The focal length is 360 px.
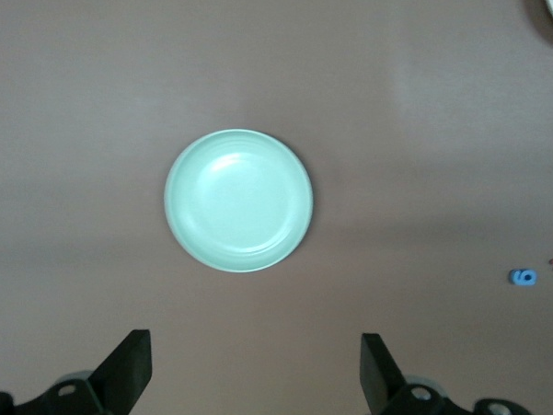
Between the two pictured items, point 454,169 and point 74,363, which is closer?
point 454,169

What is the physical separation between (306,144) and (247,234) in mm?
154

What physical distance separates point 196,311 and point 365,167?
1.099 feet

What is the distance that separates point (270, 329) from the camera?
55.3cm

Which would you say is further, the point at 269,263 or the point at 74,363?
the point at 74,363

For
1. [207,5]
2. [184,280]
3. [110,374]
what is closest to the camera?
[110,374]

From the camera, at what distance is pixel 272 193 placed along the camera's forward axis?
0.508 m

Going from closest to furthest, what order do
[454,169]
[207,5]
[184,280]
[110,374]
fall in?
[110,374], [207,5], [454,169], [184,280]

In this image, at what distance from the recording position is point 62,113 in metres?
0.496

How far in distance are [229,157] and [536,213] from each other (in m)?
0.453

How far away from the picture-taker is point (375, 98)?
19.12 inches

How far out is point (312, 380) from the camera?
0.569 meters

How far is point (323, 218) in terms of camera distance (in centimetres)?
51.8

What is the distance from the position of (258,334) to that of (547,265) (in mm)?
453

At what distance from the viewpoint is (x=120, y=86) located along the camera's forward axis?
1.600 ft

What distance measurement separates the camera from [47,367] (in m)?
0.572

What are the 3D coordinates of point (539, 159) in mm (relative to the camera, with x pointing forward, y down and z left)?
(498, -68, -372)

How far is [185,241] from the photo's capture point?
0.503 meters

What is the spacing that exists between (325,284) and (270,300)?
3.45 inches

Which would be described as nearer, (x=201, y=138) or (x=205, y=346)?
(x=201, y=138)

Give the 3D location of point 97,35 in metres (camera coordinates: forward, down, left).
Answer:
(0.475, -0.228, 0.236)

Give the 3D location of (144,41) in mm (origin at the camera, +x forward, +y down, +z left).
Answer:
(476, -220, 176)

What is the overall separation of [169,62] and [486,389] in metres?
0.696
